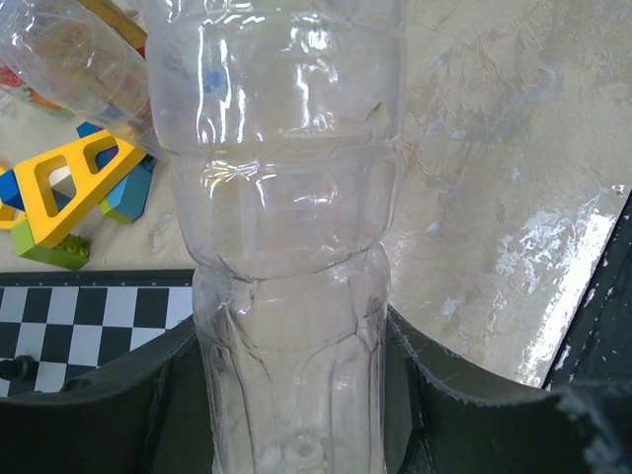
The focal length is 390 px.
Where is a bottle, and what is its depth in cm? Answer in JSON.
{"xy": [60, 48], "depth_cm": 22.7}
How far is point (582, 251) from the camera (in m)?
0.258
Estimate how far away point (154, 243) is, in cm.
37.5
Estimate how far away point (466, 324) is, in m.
0.271
